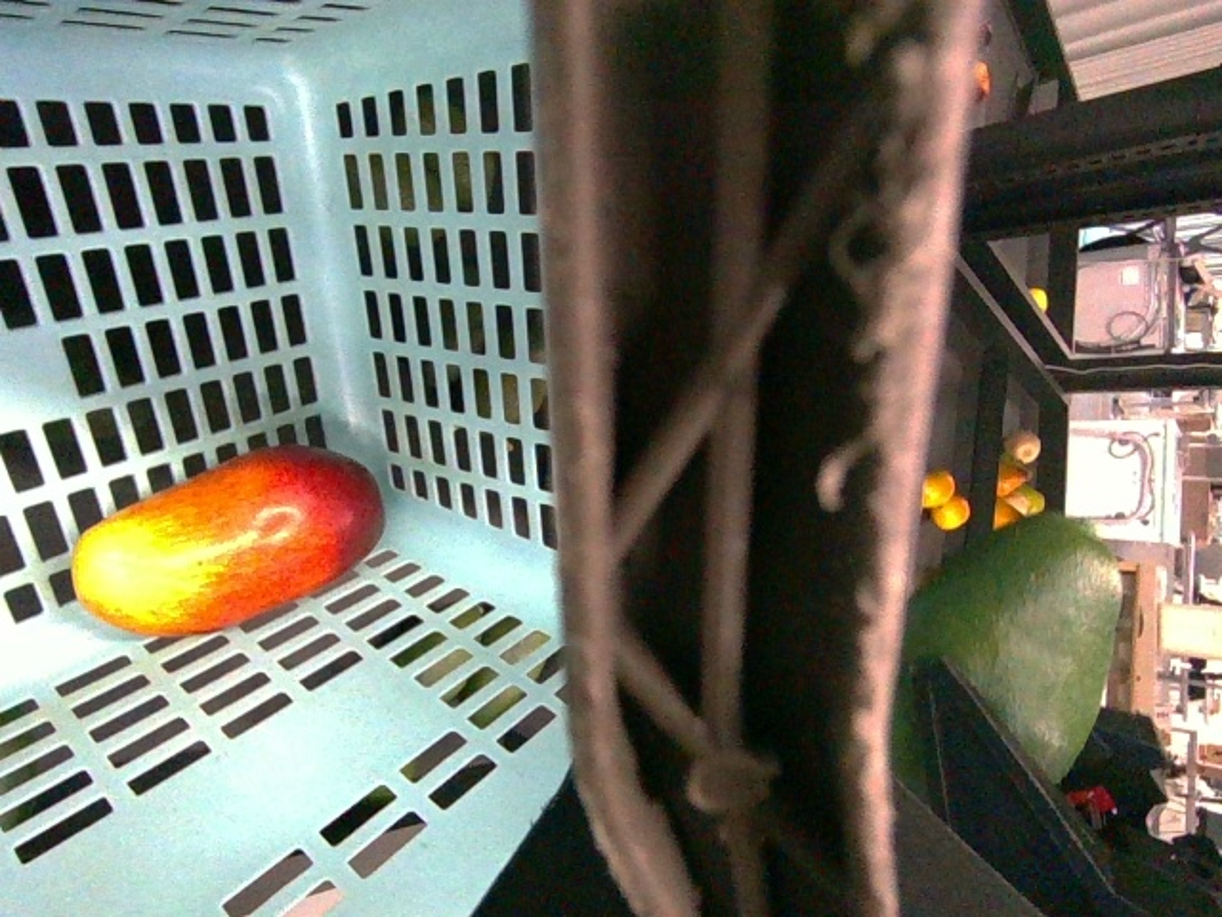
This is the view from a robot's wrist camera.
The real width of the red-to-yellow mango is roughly fifty-seven millimetres.
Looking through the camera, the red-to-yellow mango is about two hundred seventy-three millimetres away.
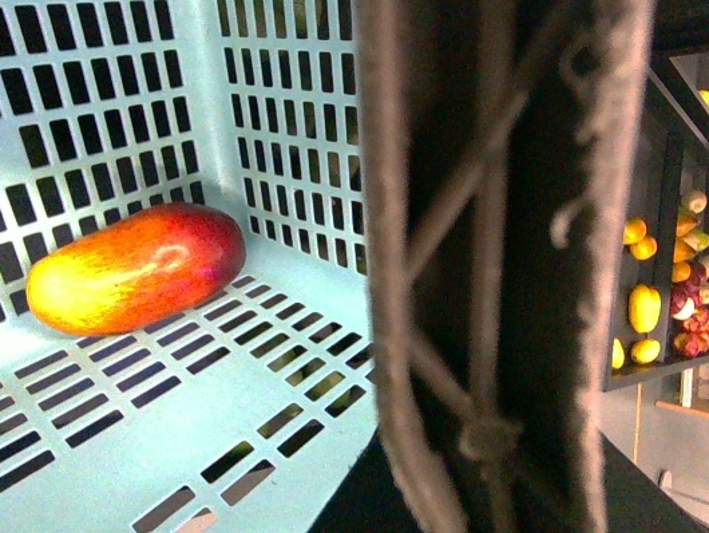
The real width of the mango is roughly fifty-six millimetres.
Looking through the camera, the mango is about two hundred seventy-one millimetres away.
